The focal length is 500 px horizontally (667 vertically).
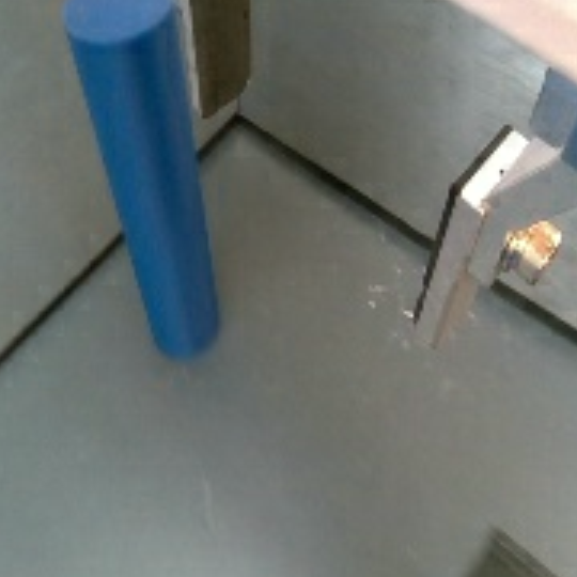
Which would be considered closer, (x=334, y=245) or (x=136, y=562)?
(x=136, y=562)

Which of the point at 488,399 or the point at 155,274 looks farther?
the point at 488,399

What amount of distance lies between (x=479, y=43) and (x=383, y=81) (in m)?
0.060

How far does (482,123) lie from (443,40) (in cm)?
4.7

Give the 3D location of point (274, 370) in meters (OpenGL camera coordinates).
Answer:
(-0.008, -0.034, -0.283)

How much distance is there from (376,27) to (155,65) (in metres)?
0.196

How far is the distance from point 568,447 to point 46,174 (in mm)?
313

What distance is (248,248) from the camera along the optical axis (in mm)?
327

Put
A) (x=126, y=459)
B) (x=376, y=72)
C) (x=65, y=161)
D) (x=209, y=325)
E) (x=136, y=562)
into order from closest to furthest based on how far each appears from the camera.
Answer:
1. (x=136, y=562)
2. (x=126, y=459)
3. (x=209, y=325)
4. (x=65, y=161)
5. (x=376, y=72)

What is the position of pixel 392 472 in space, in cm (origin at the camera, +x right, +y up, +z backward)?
(5.2, -7.0, -25.3)

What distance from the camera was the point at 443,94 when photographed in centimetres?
31.2

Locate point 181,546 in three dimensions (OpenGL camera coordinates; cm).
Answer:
(-5.1, -9.2, -23.7)

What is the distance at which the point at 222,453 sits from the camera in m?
0.260

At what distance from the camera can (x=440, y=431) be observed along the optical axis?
0.264 m

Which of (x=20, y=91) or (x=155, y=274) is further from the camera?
(x=20, y=91)

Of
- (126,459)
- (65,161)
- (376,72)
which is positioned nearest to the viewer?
(126,459)

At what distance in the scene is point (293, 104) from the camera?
360 mm

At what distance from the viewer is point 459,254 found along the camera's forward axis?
11.9cm

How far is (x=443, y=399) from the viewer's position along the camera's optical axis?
27.3 cm

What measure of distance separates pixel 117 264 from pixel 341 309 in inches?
5.71

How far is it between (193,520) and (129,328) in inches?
3.91

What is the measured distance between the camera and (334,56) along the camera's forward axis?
0.344m

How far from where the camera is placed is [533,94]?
289 mm
